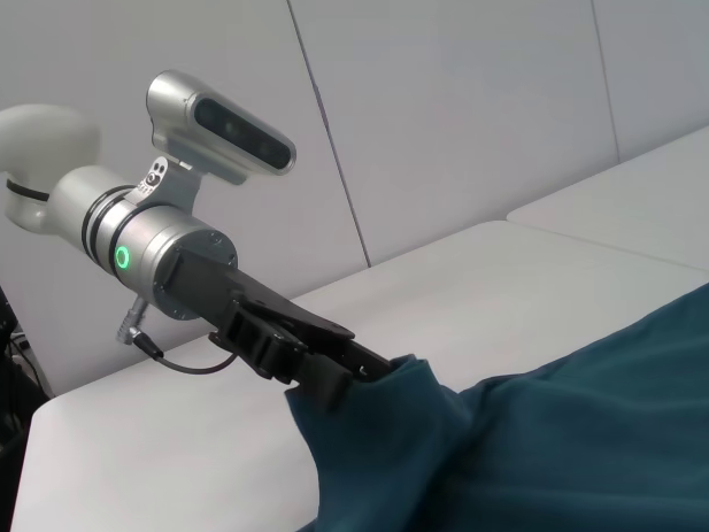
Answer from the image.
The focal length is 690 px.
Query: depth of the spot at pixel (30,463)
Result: 0.632 m
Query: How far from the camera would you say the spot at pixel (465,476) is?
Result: 0.413 m
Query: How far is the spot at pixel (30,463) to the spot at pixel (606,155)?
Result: 0.780 m
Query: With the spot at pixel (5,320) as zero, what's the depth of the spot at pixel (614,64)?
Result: -0.544 m
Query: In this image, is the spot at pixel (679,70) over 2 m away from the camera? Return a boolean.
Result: false
